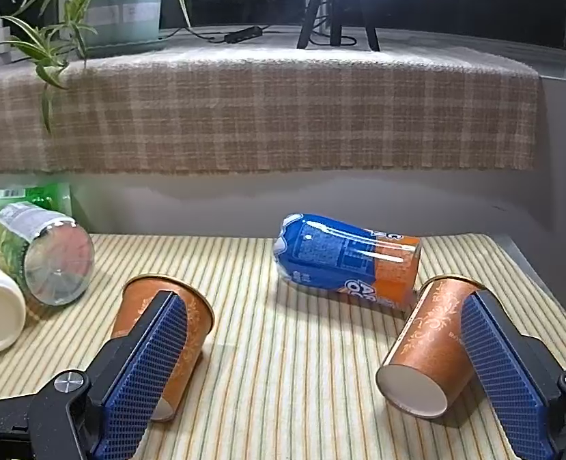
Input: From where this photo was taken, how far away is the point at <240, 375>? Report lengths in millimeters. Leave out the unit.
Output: 296
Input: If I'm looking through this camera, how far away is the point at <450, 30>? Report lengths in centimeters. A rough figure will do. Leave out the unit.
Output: 111
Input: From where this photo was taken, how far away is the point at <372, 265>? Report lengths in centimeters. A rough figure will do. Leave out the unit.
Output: 34
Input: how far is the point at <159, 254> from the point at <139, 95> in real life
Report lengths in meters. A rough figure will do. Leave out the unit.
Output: 0.18
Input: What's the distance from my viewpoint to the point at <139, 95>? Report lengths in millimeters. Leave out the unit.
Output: 443
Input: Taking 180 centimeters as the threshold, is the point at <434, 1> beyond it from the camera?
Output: No.
